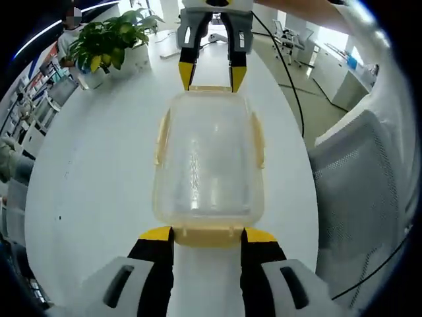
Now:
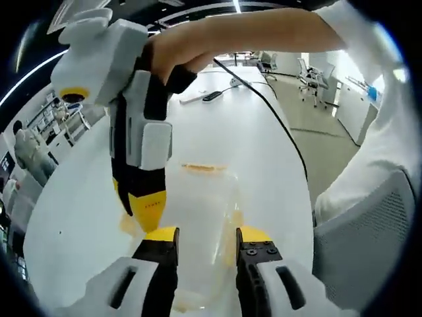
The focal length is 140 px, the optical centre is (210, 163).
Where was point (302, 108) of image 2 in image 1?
[277, 65]
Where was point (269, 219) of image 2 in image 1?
[273, 144]
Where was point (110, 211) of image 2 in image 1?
[113, 169]
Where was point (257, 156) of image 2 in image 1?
[251, 96]
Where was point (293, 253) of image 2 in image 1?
[298, 171]
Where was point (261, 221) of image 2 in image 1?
[267, 145]
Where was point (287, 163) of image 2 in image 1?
[277, 102]
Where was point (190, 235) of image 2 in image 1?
[209, 164]
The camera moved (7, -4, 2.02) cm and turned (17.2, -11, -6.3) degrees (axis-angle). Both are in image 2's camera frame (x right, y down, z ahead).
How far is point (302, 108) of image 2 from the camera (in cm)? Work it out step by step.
Same point in image 1: (277, 65)
Lens distortion: too large to triangulate
Depth ≈ 209.3 cm
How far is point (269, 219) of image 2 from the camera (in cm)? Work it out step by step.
Same point in image 1: (273, 144)
Lens distortion: too large to triangulate
Depth ≈ 19.5 cm
